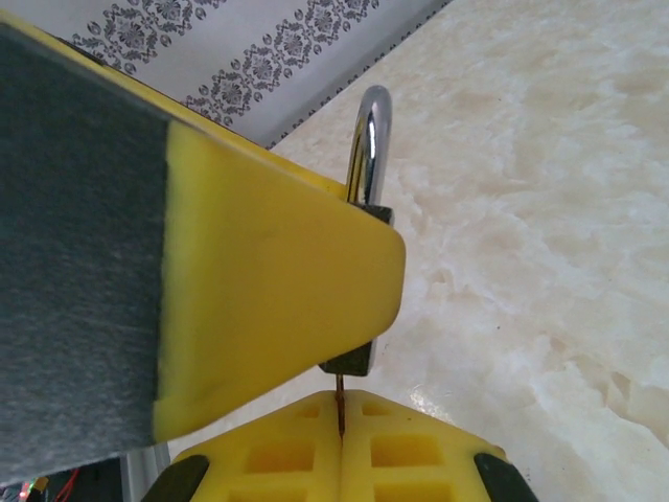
Q1. Farther one, point (430, 437) or point (475, 263)? Answer in a sentence.
A1. Ranking point (430, 437) and point (475, 263) by depth, the farther comes out as point (475, 263).

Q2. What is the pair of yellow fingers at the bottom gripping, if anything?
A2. A thin key

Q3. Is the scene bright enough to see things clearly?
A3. Yes, the scene is well lit, though the nearest parts look a little soft.

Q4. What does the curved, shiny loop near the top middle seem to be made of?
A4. Polished metal

